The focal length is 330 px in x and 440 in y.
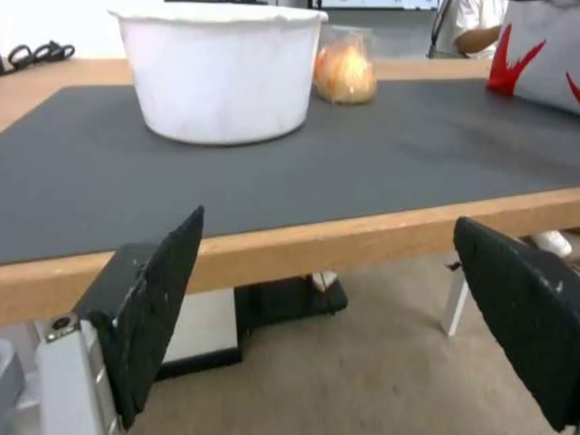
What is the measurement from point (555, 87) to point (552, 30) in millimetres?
61

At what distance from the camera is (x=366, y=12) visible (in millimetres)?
3039

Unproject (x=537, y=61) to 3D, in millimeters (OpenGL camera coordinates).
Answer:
(383, 181, -493)

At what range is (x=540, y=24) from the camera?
1.556ft

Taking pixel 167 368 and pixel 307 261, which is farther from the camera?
pixel 167 368

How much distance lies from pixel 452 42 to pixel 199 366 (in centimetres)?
207.8

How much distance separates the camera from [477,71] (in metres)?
0.74

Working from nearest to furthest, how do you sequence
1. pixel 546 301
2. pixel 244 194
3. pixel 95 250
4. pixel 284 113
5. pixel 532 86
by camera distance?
pixel 546 301, pixel 95 250, pixel 244 194, pixel 284 113, pixel 532 86

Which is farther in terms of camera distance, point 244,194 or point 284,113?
point 284,113

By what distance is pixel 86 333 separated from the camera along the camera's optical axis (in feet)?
0.26

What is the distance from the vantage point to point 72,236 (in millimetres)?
219

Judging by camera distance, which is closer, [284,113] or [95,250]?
[95,250]

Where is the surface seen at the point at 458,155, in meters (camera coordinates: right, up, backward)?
(0.178, 0.049, -0.339)

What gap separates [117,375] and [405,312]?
54.49 inches

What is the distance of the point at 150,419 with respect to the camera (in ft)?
3.26

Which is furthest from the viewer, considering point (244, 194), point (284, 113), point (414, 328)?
point (414, 328)

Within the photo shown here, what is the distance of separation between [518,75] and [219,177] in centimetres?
52.9

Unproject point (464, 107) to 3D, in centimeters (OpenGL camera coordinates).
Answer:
(26.2, 12.5, -48.3)

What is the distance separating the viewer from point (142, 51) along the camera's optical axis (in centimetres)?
30.2

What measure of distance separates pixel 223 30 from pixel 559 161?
35.4 cm

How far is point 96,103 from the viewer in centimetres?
44.3

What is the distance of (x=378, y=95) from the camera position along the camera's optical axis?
20.60 inches

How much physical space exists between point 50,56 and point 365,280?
1248 mm
